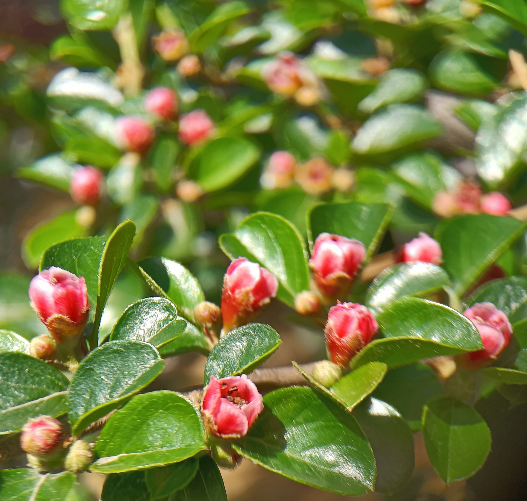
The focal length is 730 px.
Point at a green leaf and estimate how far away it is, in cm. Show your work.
Pixel: (310, 442)
Opposite edges: (259, 417), (375, 474)
Size in pixels = sqrt((375 - 259)^2 + (474 - 417)^2) = 129 px
Actual size: about 1.2 cm
Depth = focal length * actual size / size in pixels = 730 * 1.2 / 129 = 6.8 cm
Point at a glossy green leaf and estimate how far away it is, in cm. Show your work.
Pixel: (149, 433)
Opposite edges: (91, 467), (199, 415)
Size in pixels = sqrt((199 - 91)^2 + (467 - 415)^2) = 120 px
Actual size: about 1.1 cm
Depth = focal length * actual size / size in pixels = 730 * 1.1 / 120 = 6.7 cm
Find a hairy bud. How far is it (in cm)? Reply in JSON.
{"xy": [60, 302], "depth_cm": 7.3}
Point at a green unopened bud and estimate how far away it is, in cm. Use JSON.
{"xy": [79, 457], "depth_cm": 6.7}
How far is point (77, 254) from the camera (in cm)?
7.7
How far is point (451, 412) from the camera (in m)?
0.08
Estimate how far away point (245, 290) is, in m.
0.08
